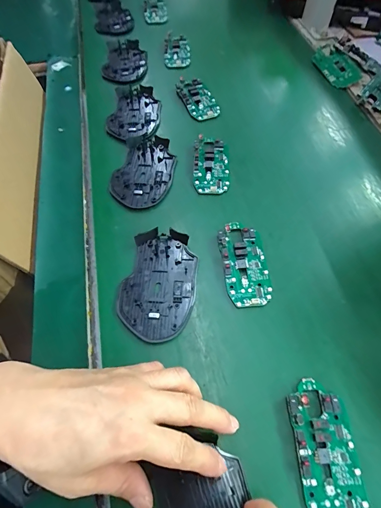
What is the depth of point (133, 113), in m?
0.444
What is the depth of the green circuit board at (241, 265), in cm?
31.8
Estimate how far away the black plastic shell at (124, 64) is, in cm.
51.1
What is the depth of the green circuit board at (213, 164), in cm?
39.6
